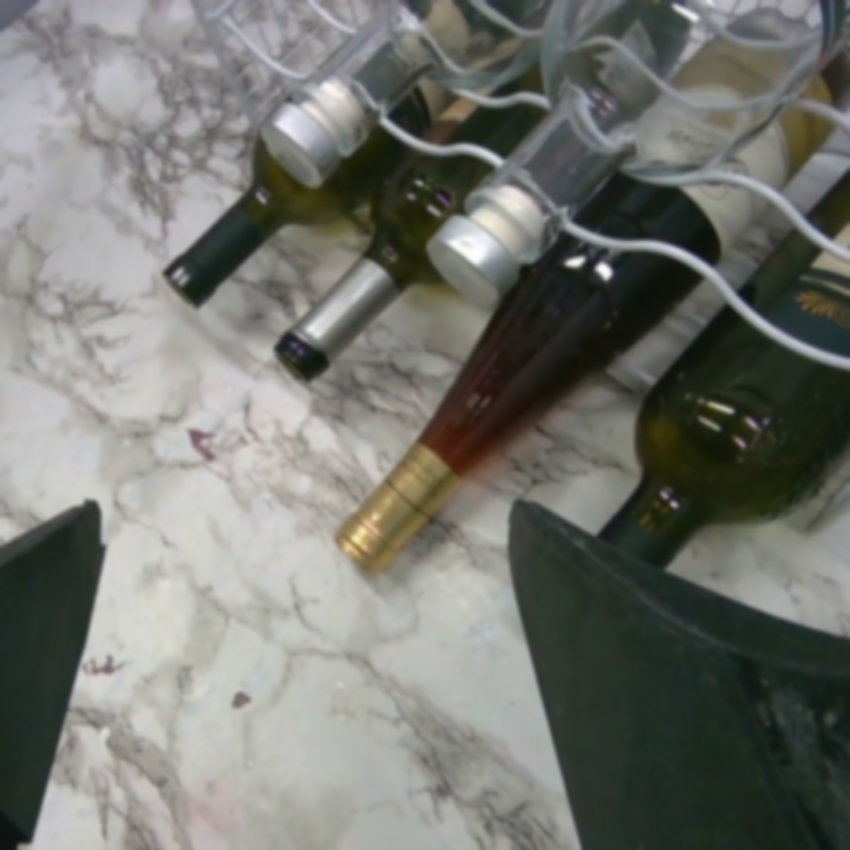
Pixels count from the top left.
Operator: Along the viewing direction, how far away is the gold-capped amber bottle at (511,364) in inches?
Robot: 12.7 inches
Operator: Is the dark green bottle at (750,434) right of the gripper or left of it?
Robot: right
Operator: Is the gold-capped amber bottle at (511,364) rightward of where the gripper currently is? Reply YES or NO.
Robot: YES
